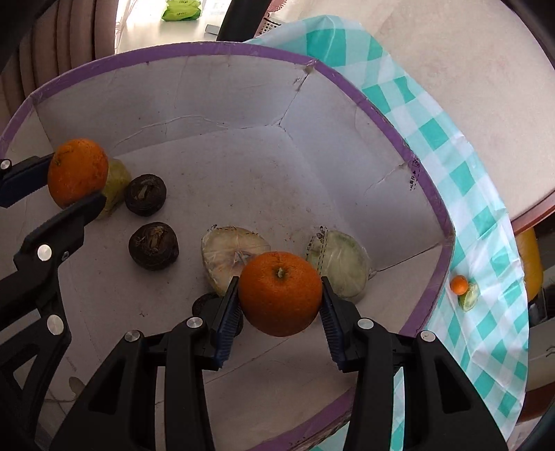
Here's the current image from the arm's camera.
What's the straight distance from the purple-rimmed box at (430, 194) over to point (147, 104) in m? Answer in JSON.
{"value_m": 0.286}
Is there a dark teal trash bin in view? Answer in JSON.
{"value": false}
